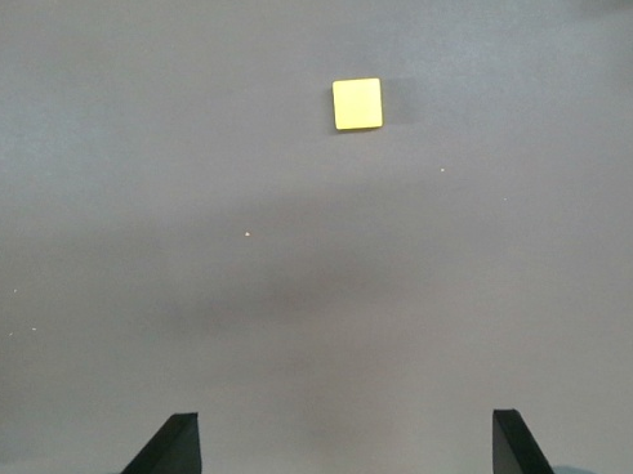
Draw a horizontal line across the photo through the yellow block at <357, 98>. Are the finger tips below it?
yes
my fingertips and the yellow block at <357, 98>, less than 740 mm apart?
yes
